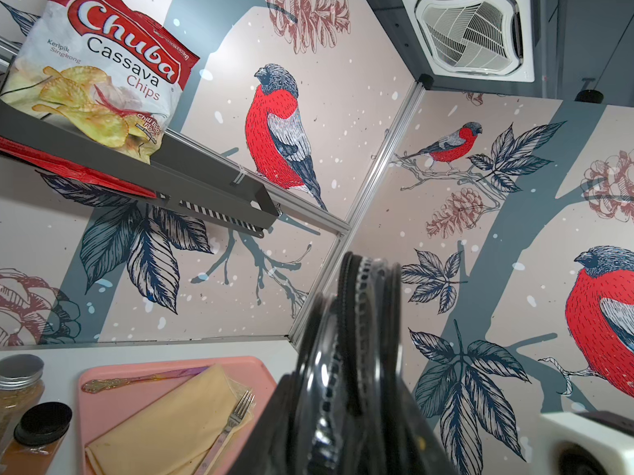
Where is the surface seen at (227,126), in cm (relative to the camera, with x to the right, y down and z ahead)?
(-19.5, -23.1, 62.4)

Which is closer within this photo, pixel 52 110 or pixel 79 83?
pixel 52 110

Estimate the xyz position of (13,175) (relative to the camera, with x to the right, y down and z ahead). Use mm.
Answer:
(-461, -89, 459)

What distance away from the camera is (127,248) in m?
0.598

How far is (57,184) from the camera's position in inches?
19.48

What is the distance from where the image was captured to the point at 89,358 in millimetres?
553

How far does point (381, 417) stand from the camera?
2.79 inches

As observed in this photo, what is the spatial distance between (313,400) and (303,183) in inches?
29.94

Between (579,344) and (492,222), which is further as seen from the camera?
(492,222)

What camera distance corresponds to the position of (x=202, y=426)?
20.55 inches

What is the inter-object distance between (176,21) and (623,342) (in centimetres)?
99.8

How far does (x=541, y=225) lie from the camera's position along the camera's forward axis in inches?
23.88

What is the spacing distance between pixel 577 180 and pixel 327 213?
634 mm

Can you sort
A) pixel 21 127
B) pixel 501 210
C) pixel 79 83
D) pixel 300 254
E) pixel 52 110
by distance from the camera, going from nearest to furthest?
pixel 21 127 < pixel 52 110 < pixel 79 83 < pixel 501 210 < pixel 300 254

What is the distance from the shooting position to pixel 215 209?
50.7 cm

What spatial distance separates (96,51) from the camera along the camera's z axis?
384 mm

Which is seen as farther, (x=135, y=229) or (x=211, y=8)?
(x=135, y=229)

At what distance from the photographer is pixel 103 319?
2.028 feet

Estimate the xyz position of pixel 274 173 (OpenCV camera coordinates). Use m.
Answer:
(-0.110, -0.160, 0.737)

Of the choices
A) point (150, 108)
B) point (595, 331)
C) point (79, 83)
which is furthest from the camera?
point (595, 331)

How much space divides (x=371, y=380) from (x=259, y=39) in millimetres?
689

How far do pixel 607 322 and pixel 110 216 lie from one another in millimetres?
989

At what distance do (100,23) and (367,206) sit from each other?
0.754 metres
